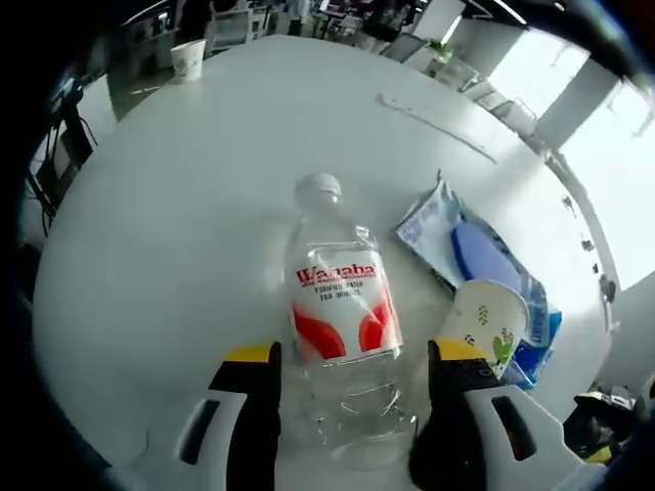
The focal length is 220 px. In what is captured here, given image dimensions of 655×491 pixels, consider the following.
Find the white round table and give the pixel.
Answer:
(153, 256)

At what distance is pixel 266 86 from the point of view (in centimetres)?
25.7

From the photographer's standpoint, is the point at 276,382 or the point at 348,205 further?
the point at 348,205

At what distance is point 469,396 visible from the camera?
0.06 metres

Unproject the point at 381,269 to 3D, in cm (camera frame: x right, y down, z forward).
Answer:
(1.7, 0.9, 11.0)

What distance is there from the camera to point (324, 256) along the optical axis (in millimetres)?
102

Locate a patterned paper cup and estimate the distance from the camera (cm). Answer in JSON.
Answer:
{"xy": [486, 324], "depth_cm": 11.3}

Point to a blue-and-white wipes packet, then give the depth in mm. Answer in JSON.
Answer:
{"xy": [432, 227], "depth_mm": 196}

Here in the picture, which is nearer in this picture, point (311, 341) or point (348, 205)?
point (311, 341)

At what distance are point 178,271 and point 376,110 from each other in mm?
342

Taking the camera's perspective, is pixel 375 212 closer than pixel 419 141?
Yes

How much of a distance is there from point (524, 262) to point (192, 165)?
0.44 metres

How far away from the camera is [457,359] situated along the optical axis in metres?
0.08

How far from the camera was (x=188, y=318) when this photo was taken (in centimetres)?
11.1

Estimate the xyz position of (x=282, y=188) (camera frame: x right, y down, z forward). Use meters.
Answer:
(-0.057, -0.055, 0.177)

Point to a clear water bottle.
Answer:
(341, 317)

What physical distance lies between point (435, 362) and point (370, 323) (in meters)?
0.04

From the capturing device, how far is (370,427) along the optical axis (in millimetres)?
114

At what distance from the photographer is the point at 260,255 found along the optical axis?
147 millimetres

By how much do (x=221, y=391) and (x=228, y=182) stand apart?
164 mm

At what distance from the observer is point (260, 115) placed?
0.22 metres
